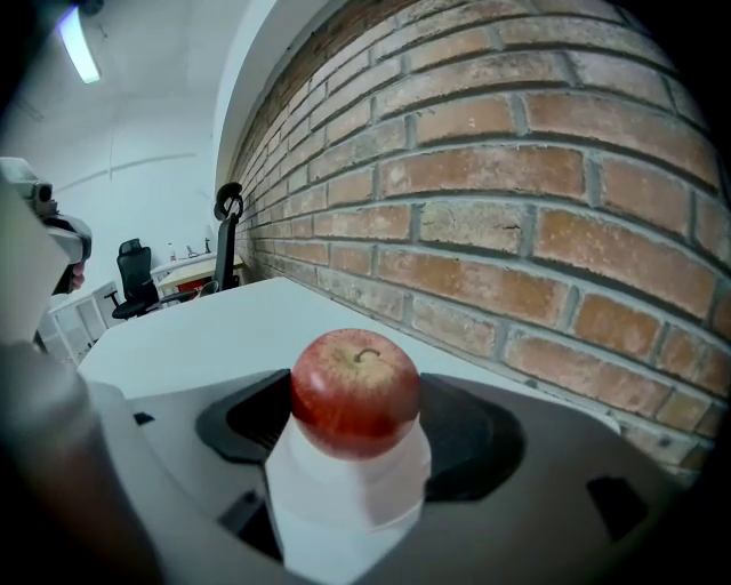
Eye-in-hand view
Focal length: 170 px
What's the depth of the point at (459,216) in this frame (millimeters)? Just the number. 159
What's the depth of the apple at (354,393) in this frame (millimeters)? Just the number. 71
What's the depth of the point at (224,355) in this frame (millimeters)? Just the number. 210
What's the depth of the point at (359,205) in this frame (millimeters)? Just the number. 252
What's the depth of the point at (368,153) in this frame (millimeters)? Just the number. 212
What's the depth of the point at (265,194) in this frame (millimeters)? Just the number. 542
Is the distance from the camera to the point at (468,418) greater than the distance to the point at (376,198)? no
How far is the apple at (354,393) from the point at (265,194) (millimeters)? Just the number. 714
